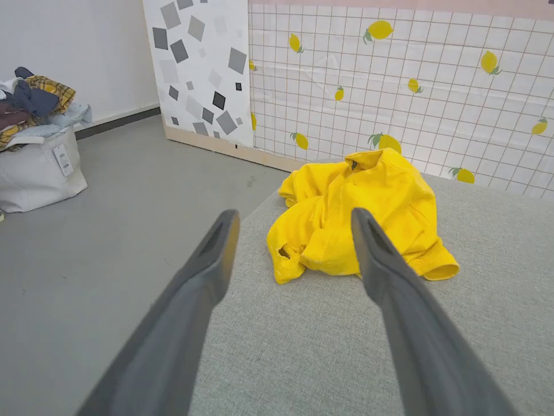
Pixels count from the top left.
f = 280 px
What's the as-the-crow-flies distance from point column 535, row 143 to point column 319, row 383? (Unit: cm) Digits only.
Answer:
96.1
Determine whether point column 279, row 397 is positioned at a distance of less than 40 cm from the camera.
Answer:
yes
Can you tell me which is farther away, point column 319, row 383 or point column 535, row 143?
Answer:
point column 535, row 143
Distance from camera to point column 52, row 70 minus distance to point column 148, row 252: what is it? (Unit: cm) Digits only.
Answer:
43.5
